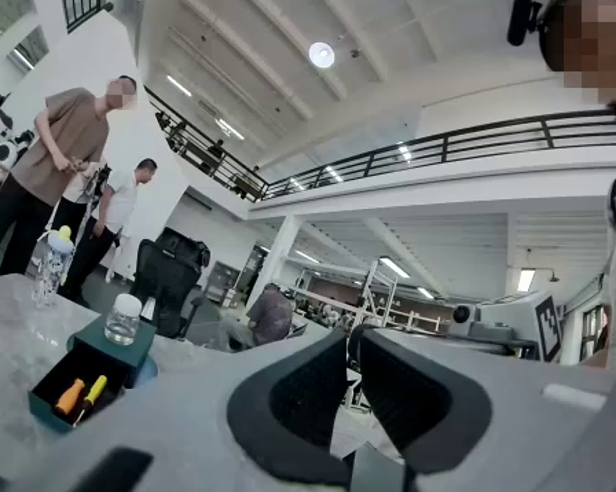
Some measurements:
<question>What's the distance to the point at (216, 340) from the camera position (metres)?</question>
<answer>2.43</answer>
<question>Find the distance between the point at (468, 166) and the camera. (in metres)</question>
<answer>1.59</answer>
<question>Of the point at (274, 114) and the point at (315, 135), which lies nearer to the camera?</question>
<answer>point at (315, 135)</answer>
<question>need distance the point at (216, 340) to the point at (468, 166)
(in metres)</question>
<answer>3.45</answer>
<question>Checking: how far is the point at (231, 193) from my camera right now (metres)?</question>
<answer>5.68</answer>
